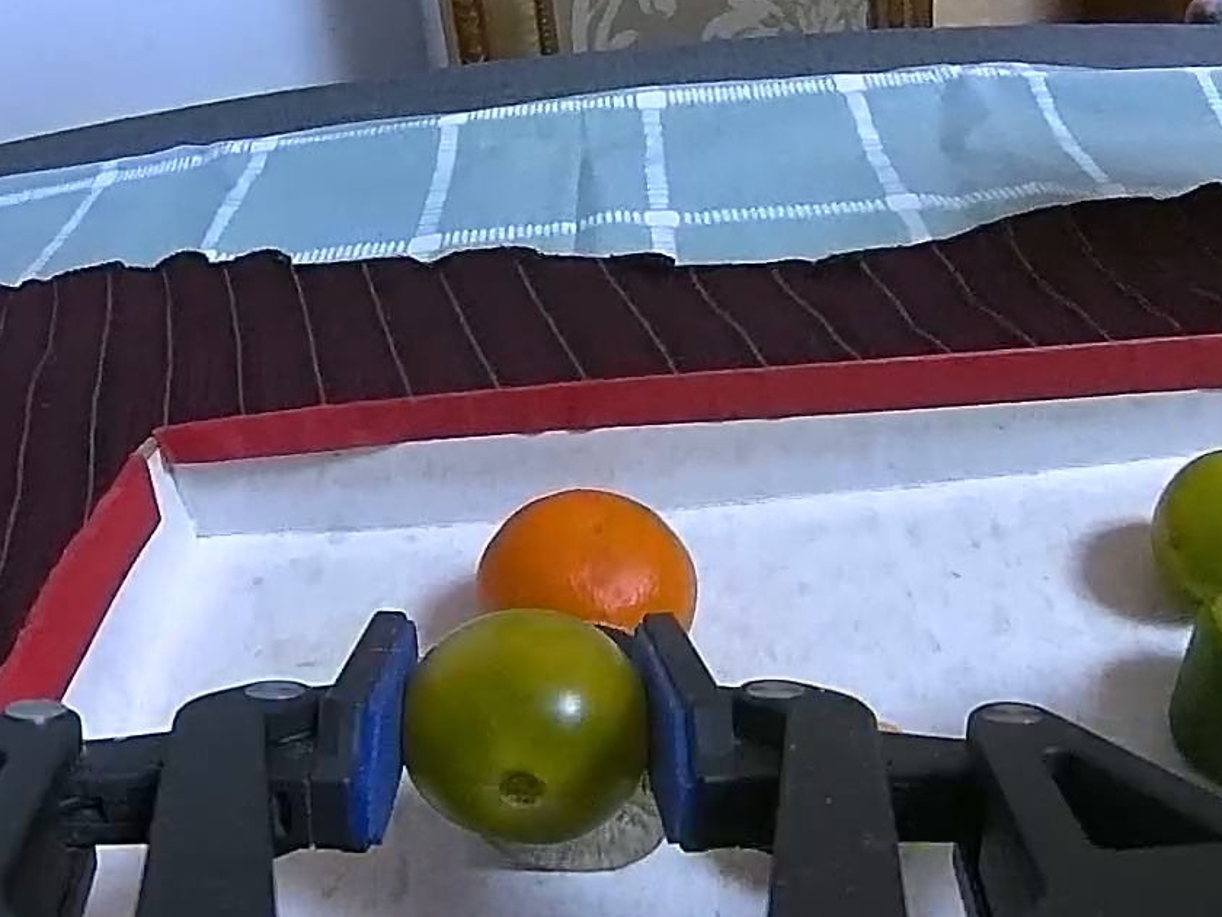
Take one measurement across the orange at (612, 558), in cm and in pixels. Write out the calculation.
Real span ≈ 4.1 cm
Opposite edges: (491, 541), (694, 571)
Span in the image = sqrt((694 - 491)^2 + (571 - 541)^2) = 205 px
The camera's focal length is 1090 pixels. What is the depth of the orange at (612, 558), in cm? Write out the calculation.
Depth = focal length * real span / span in the image = 1090 * 4.1 / 205 = 21.8 cm
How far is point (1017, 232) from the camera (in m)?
0.338
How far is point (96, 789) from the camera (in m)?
0.090
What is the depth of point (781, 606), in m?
0.231
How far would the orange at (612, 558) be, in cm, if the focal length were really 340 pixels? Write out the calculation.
Depth = focal length * real span / span in the image = 340 * 4.1 / 205 = 6.8 cm
